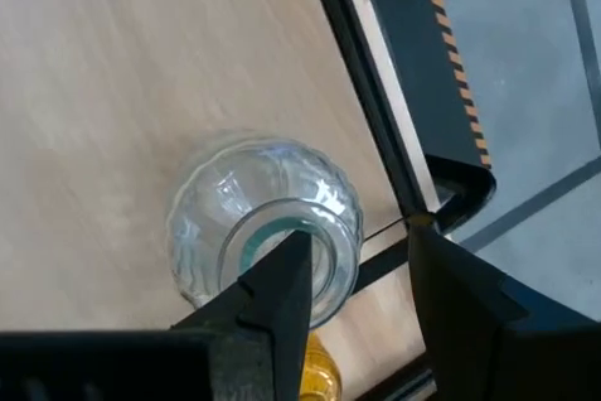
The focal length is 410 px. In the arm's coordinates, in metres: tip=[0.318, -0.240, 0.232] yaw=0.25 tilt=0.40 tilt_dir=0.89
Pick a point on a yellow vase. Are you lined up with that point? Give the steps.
Yellow vase: at (319, 361)
Where the gripper would land: (283, 191)
Error right in the image ≈ 0.042 m
Error up in the image ≈ -0.137 m
Image right, in the arm's axes = (cos(yaw), sin(yaw)) = (cos(0.25), sin(0.25)) = (0.969, 0.247)
Image up, in the arm's axes = (-sin(yaw), cos(yaw)) = (-0.247, 0.969)
Move = error right × image right + error up × image up = 0.042 × (0.969, 0.247) + (-0.137) × (-0.247, 0.969) = (0.075, -0.122) m
New position = tip + move = (0.318, -0.240) + (0.075, -0.122) = (0.393, -0.362) m
Length of the move = √(0.075² + (-0.122)²) = 0.143 m
Lined up (within 0.02 m)? 0.143 ≥ 0.02, so no
